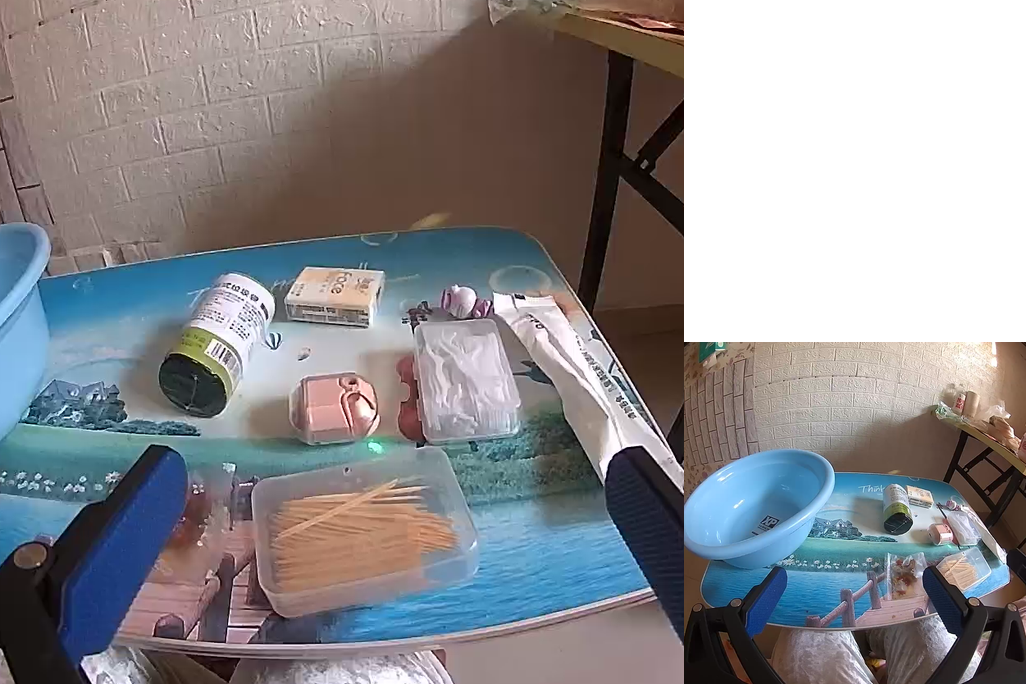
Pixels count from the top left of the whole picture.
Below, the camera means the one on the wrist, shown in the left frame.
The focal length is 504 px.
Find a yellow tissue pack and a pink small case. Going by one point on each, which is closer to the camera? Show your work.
Yellow tissue pack: at (335, 297), depth ~ 35.0 cm
Pink small case: at (334, 408), depth ~ 25.7 cm
Comparison: 25.7 < 35.0
Closer to the camera: pink small case
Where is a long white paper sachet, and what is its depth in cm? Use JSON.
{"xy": [576, 378], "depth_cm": 26.6}
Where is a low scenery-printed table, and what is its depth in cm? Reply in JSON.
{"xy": [559, 567], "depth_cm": 19.6}
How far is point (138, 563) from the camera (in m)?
0.08
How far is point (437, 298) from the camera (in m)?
0.38
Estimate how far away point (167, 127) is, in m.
0.78
